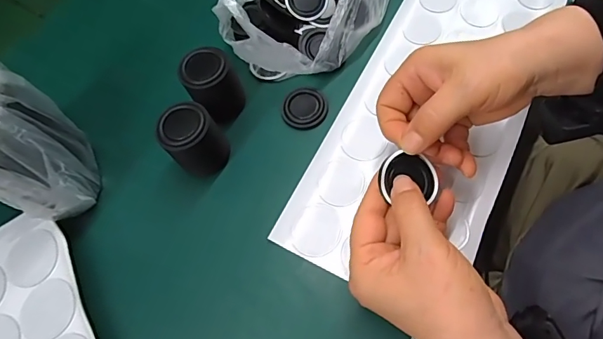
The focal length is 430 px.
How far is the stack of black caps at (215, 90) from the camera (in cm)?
35.3
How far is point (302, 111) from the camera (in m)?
0.36
